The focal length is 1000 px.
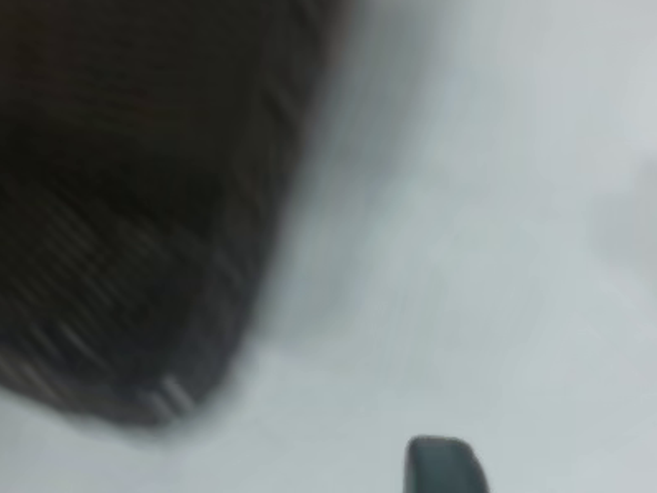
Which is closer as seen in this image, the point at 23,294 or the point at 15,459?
the point at 23,294

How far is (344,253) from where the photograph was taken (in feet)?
1.163

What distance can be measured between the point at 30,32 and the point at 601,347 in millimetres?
229

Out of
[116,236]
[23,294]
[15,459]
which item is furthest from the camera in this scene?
[15,459]

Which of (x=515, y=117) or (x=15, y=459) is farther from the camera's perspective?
(x=15, y=459)

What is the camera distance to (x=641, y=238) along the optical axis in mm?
323

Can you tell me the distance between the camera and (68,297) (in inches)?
12.28

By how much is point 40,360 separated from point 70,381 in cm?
1.2

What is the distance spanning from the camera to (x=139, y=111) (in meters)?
0.357

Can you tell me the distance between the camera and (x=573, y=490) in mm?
346

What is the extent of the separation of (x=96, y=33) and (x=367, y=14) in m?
0.098

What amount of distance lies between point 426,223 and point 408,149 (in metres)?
0.026

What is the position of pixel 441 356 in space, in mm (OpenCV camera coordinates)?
(39, 38, 350)

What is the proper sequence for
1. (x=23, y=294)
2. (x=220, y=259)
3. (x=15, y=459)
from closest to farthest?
(x=220, y=259), (x=23, y=294), (x=15, y=459)

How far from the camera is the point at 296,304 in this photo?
0.364m

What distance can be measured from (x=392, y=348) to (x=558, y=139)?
0.299 ft

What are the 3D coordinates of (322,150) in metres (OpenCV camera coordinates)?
(-0.002, -0.033, 0.350)

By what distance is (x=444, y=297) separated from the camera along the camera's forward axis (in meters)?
0.346

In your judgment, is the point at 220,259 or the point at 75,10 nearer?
the point at 220,259

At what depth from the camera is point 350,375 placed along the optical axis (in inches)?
14.26

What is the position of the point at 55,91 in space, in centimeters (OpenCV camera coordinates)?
(-10.1, -5.8, 36.7)

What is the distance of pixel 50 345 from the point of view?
0.289 meters

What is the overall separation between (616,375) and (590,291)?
29 mm
